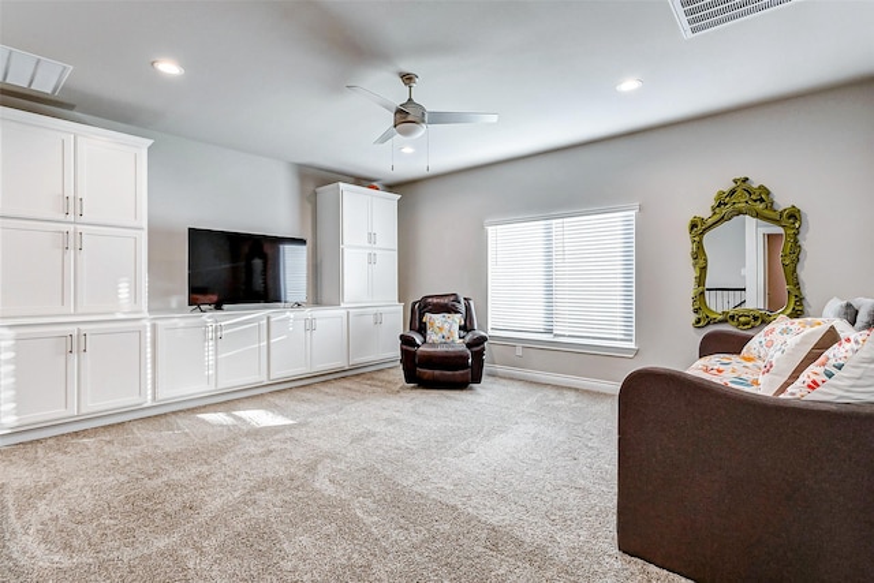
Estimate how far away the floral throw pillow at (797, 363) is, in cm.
181.6
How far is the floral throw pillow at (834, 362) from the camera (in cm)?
155.9
